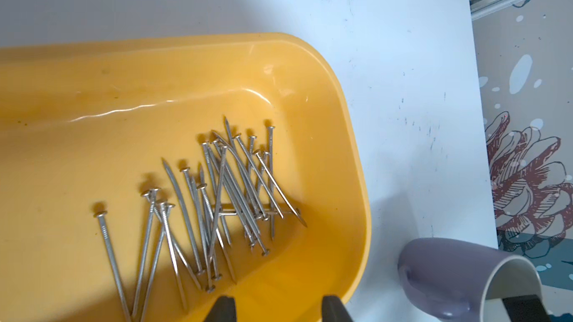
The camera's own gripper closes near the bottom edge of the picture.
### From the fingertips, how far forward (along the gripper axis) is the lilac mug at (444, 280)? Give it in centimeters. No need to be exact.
12

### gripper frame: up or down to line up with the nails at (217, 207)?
down

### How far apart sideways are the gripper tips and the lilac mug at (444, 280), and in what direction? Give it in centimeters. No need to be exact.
right: 15

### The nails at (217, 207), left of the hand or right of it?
left

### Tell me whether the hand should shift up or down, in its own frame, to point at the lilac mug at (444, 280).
down

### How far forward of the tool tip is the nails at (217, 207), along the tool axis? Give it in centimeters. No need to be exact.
10

